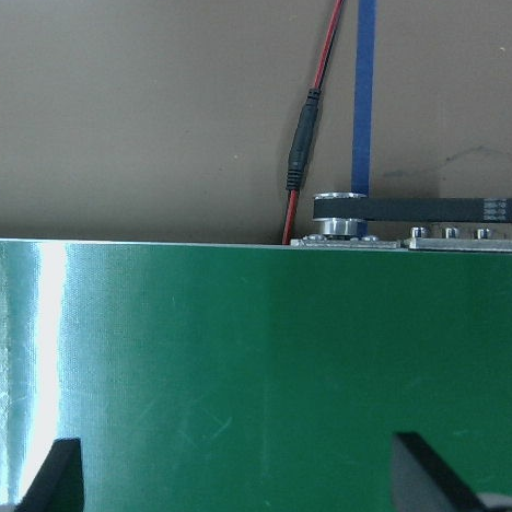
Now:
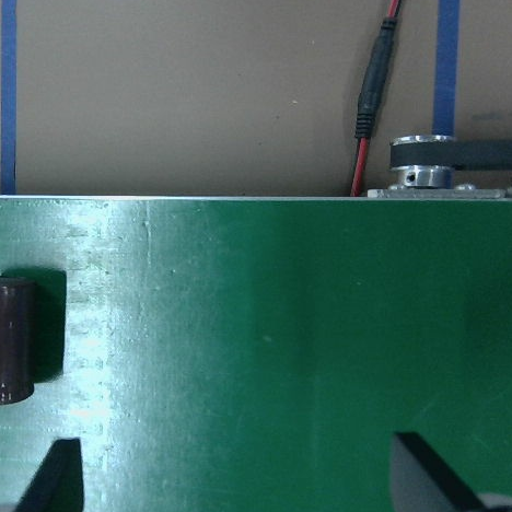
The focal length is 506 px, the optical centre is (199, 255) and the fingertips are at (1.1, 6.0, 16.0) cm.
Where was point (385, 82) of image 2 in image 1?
[311, 143]
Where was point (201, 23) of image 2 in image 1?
[154, 85]
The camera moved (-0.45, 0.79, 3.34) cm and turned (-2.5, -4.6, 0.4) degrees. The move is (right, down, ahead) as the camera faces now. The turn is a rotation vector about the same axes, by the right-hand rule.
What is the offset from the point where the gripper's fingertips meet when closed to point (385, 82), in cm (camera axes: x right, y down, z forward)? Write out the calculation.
Same point in image 1: (311, 143)
Lens distortion: small
Without the rotation = (311, 143) rotated by (2.5, 4.6, -0.4) degrees = (355, 116)
Disparity in y = 116 - 82 = 34 px
Pixels from centre = 116 - 255 = -139 px
Depth = (focal length * move down - pixels from centre * move ahead) / disparity = (506 * 0.79 - (-139) * 3.34) / 34 = (399.74 - (-464.26)) / 34 = 864 / 34 = 25.4 cm
Right of the camera = (x - centre x) * depth / focal length = (385 - 199) * 25.4 / 506 = 9.3 cm
Down from the camera = (y - centre y) * depth / focal length = (82 - 255) * 25.4 / 506 = -8.7 cm
Offset = (right, down, depth) - fingertips = (9.3, -8.7, 25.4) - (1.1, 6.0, 16.0) = (8.2, -14.7, 9.4) cm
Between the fingers? no
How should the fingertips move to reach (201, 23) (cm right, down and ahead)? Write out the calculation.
Same point in image 1: (154, 85)
Lens distortion: small
Without the rotation = (154, 85) rotated by (2.5, 4.6, -0.4) degrees = (193, 61)
Disparity in y = 61 - 23 = 38 px
Pixels from centre = 61 - 255 = -194 px
Depth = (focal length * move down - pixels from centre * move ahead) / disparity = (506 * 0.79 - (-194) * 3.34) / 38 = (399.74 - (-647.96)) / 38 = 1047.7 / 38 = 27.6 cm
Right of the camera = (x - centre x) * depth / focal length = (201 - 199) * 27.6 / 506 = 0.1 cm
Down from the camera = (y - centre y) * depth / focal length = (23 - 255) * 27.6 / 506 = -12.7 cm
Offset = (right, down, depth) - fingertips = (0.1, -12.7, 27.6) - (1.1, 6.0, 16.0) = (-1.0, -18.7, 11.6) cm
Between the fingers? no
